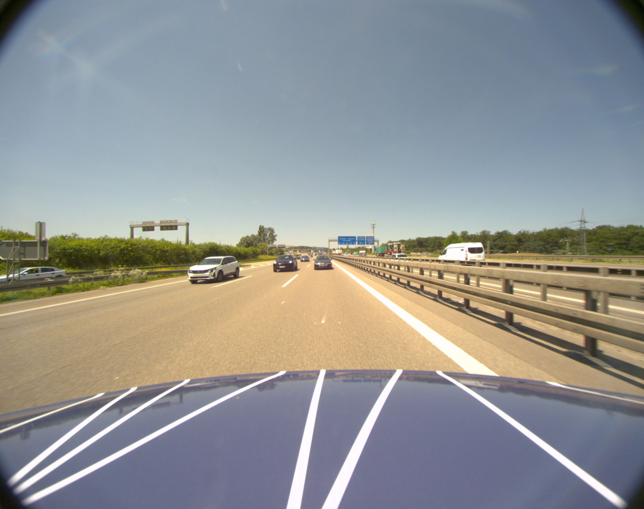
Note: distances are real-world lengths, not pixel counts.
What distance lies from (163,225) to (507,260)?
66.6 m

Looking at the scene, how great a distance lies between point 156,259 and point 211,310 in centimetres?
3812

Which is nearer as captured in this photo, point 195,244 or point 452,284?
point 452,284

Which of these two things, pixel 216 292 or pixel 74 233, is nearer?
pixel 216 292

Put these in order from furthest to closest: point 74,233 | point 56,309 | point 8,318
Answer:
point 74,233
point 56,309
point 8,318

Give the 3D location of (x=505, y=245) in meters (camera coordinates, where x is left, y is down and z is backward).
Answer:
(-14.45, -0.88, -17.94)

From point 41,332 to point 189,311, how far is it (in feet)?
10.2

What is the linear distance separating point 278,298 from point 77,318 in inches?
233

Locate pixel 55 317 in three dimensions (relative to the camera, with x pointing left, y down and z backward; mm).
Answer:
(8258, 1846, -6969)

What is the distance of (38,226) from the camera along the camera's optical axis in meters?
11.0

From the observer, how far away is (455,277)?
5.76m

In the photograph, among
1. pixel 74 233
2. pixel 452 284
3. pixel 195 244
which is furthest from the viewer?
pixel 195 244

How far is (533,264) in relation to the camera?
80.7ft

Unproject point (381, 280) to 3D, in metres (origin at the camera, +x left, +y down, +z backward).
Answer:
(-3.41, 1.40, -13.26)

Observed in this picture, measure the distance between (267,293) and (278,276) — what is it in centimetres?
777

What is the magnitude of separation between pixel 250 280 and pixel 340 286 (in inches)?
288

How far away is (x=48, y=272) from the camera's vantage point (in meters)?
18.4

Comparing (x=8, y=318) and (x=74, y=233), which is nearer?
(x=8, y=318)

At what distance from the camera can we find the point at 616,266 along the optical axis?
63.0 feet

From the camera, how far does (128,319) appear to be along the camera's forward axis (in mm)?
6347

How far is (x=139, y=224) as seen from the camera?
5690 cm

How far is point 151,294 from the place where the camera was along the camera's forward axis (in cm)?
1089

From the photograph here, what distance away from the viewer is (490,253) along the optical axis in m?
17.7
